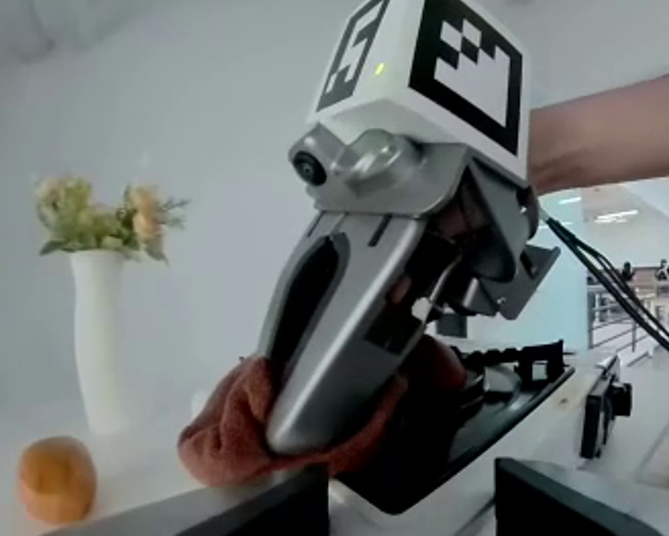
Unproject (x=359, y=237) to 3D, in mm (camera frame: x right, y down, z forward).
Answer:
(10, -13, 132)

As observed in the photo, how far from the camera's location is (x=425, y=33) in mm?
104

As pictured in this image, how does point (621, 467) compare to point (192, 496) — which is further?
point (621, 467)

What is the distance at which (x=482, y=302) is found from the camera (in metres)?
0.142

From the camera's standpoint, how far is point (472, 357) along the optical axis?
0.225 m

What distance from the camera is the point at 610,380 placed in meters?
0.173

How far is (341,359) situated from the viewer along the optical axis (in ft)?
0.379

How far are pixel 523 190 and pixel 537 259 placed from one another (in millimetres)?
60

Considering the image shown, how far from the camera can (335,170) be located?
143 mm

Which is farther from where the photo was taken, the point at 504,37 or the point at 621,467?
the point at 621,467

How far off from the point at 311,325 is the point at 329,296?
0.014 m

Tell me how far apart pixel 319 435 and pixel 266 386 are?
0.101 feet

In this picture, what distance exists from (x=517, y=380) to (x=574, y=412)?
0.060 m

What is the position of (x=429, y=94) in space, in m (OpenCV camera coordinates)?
(0.032, -0.065, 0.104)

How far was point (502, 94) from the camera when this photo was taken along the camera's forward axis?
11.1cm

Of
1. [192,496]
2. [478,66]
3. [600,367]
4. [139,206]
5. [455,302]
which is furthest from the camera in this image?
[139,206]

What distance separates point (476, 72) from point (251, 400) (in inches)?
6.57

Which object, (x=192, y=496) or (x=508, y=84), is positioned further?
(x=508, y=84)

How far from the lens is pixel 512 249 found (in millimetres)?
113

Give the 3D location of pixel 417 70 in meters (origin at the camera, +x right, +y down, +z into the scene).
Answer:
(0.027, -0.074, 0.103)

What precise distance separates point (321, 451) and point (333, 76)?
0.563 ft

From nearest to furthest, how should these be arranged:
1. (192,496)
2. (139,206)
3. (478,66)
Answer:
(192,496), (478,66), (139,206)

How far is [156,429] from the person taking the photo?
1.242ft
